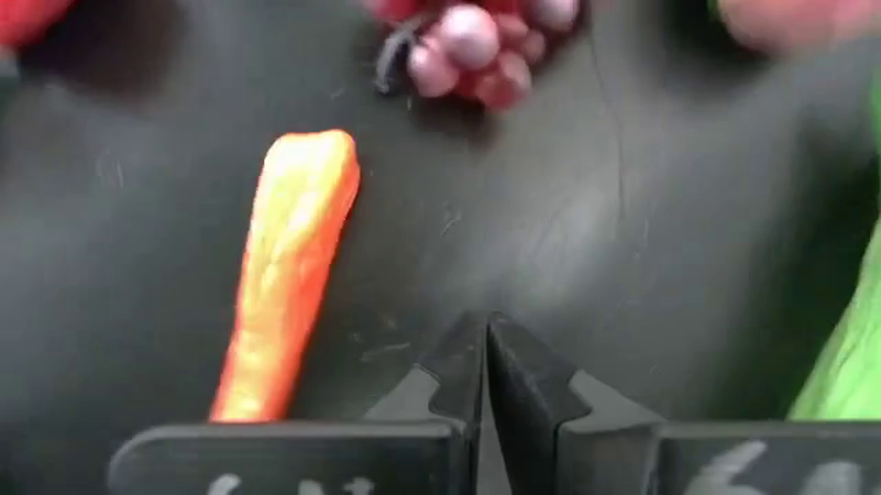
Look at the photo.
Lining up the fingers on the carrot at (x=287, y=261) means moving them 0.06 m left and 0.00 m up.
